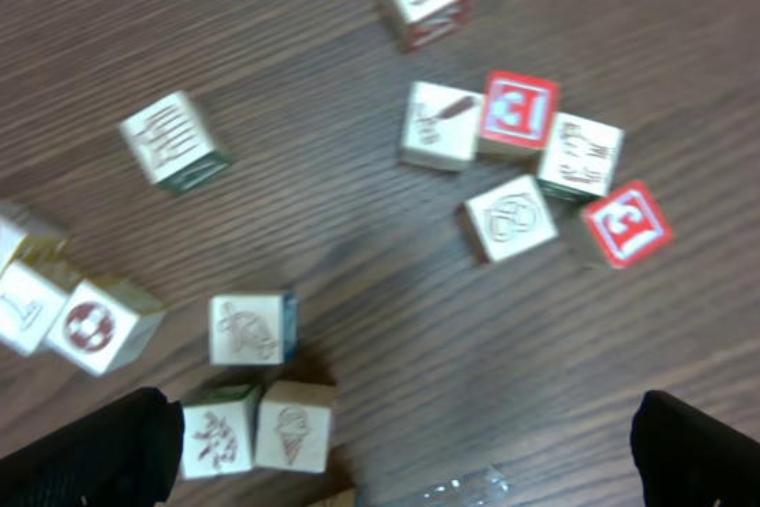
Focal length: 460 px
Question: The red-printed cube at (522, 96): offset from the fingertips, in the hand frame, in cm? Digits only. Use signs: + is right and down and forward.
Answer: (5.6, -4.7, 13.3)

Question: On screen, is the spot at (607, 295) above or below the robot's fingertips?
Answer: above

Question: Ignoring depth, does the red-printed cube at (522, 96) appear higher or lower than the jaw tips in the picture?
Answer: higher

